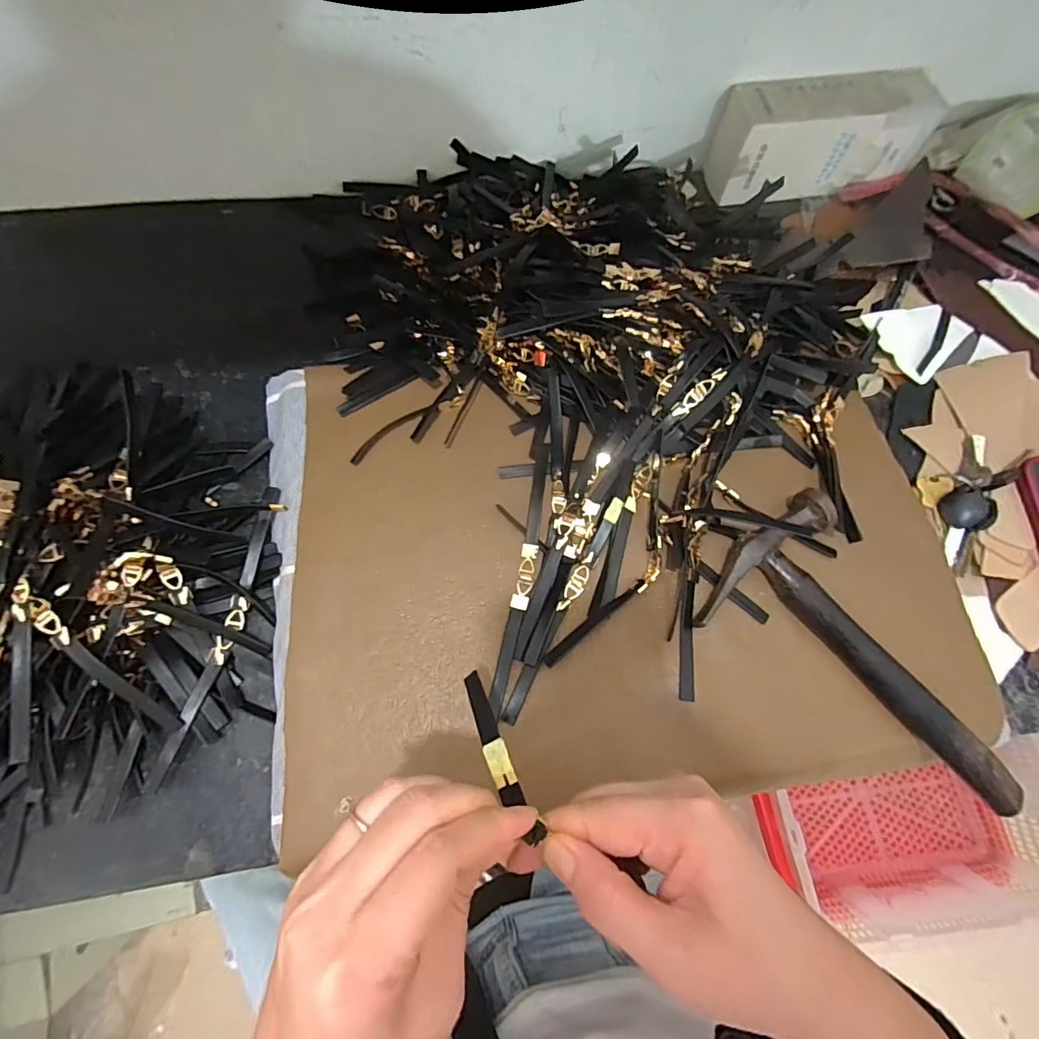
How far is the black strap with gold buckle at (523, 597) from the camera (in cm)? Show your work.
Endpoints: (549, 446), (498, 720)
Actual span ~ 20.8 cm
Apparent span = sqrt((549 - 498)**2 + (720 - 446)**2) = 279 px
Focal length ~ 500 px
Distance = focal length * actual span / apparent span = 500 * 20.8 / 279 = 37.3 cm
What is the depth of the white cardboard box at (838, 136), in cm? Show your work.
Endpoints: (703, 148), (938, 125)
Actual span ~ 24.7 cm
Apparent span = sqrt((938 - 703)**2 + (148 - 125)**2) = 236 px
Distance = focal length * actual span / apparent span = 500 * 24.7 / 236 = 52.3 cm
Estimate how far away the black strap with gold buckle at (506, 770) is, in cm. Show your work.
Endpoints: (464, 678), (537, 845)
Actual span ~ 8.9 cm
Apparent span = sqrt((537 - 464)**2 + (845 - 678)**2) = 182 px
Distance = focal length * actual span / apparent span = 500 * 8.9 / 182 = 24.5 cm
